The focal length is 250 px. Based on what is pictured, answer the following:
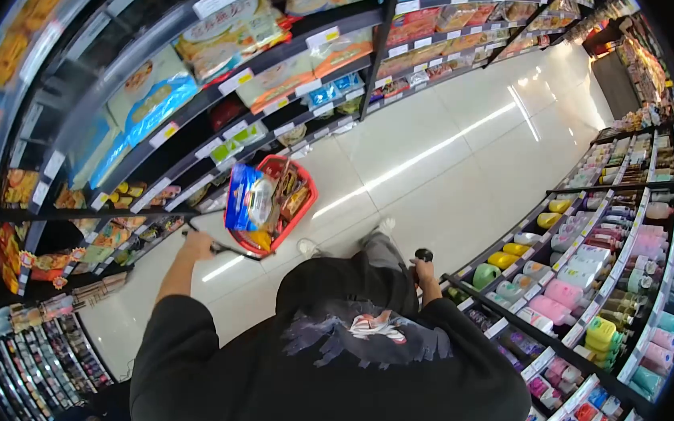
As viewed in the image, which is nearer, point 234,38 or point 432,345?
point 432,345

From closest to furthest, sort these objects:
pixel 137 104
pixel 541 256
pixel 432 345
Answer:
pixel 432 345
pixel 137 104
pixel 541 256

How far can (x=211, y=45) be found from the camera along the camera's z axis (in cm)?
44.0

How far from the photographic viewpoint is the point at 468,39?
878mm

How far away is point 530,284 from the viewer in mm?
856

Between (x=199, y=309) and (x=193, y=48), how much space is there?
0.580m

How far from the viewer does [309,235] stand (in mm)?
1420

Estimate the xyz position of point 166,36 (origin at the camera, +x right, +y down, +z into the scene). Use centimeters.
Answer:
(-30.0, -31.9, 27.7)

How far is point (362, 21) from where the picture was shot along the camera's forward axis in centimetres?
53.5

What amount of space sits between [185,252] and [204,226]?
2.635ft

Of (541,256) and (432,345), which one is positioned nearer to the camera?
(432,345)

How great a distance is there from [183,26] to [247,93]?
1.291 ft

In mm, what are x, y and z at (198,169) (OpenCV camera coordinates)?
(-610, -184, 956)

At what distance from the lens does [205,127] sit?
2.511ft

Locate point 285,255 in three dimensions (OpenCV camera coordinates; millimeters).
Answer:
(-302, 267, 1408)

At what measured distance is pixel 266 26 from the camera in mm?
461

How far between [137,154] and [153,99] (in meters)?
0.198

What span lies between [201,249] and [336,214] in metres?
0.976

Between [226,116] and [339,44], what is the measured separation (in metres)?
0.461

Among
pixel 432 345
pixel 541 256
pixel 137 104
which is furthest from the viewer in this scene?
pixel 541 256

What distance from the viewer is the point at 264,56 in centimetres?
52.6

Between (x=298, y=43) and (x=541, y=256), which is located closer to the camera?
(x=298, y=43)

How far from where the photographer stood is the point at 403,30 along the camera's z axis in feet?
2.273
